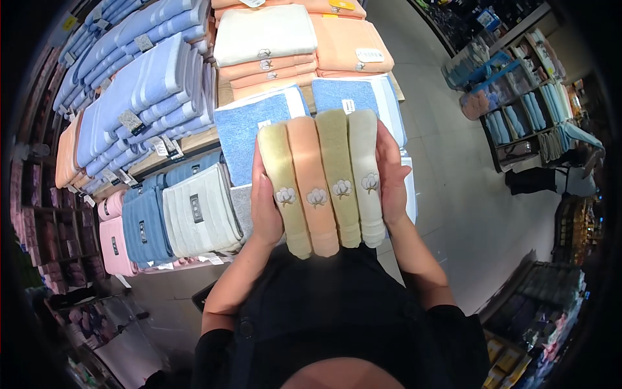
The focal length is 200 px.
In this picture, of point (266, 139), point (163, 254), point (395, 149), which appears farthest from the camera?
point (163, 254)

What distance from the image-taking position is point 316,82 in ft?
1.20

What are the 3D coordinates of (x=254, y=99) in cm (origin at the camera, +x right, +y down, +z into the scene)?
(-12.3, -18.5, 36.1)

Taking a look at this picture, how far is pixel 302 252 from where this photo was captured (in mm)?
273

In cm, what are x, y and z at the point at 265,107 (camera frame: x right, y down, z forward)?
(-9.7, -16.4, 35.6)

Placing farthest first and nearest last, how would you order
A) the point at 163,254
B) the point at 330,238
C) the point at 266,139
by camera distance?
the point at 163,254 > the point at 330,238 > the point at 266,139

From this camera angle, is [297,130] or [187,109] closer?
[297,130]

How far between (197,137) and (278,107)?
19.5 cm

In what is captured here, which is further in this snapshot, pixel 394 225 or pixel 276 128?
pixel 394 225

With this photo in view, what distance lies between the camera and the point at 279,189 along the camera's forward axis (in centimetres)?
23.4

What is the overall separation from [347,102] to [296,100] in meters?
0.10

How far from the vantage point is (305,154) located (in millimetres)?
228

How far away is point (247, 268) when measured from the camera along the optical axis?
274 millimetres

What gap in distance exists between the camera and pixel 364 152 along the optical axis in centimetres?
22.6

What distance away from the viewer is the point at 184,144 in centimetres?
36.9

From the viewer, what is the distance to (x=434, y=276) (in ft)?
0.90

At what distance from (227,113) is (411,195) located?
16.95 inches

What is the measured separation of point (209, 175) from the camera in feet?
1.26

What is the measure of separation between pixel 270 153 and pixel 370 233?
0.16 m

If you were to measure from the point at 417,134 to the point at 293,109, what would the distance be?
1589 millimetres

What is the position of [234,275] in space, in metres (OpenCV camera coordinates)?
(-0.127, 0.132, 0.274)

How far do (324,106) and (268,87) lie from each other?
0.13 metres
